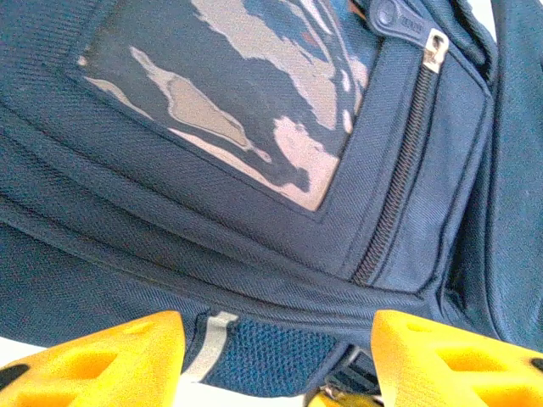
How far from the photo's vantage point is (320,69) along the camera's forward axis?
4.93 inches

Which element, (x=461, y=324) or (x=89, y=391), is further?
(x=461, y=324)

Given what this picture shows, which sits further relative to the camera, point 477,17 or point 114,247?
point 477,17

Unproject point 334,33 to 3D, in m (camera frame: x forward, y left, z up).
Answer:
(0.127, -0.024, 0.065)

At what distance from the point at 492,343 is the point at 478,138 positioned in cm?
11.9

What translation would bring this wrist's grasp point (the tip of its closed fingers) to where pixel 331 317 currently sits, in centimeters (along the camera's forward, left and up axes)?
(3.2, -2.1, -0.8)

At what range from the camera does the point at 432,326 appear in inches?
3.09

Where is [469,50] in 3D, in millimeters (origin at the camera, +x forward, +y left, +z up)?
(160, -96, 74)

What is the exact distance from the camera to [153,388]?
0.073 m

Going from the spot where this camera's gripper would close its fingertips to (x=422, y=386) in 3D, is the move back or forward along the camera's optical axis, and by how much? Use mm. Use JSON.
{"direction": "back", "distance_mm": 30}

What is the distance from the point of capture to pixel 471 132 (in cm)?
15.8

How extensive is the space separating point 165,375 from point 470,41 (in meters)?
0.189

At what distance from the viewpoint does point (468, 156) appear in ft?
0.512

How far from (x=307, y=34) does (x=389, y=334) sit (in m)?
0.105

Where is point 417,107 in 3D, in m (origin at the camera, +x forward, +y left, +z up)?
(0.141, -0.062, 0.041)

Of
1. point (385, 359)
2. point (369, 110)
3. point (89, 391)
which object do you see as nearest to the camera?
point (89, 391)

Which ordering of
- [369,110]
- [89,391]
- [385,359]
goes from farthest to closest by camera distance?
[369,110]
[385,359]
[89,391]

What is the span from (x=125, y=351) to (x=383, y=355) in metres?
0.062

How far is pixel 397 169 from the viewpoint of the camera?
137 mm

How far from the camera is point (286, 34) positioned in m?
0.120

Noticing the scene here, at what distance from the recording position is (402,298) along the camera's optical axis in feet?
0.449

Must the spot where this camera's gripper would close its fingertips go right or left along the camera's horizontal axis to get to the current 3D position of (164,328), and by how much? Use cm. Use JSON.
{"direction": "left", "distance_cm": 2.8}

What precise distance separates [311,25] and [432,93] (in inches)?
2.41

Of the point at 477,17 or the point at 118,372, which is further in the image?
the point at 477,17

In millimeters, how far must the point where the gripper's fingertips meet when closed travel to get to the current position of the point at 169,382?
31

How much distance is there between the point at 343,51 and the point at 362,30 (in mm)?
14

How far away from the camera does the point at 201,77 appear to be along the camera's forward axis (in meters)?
0.105
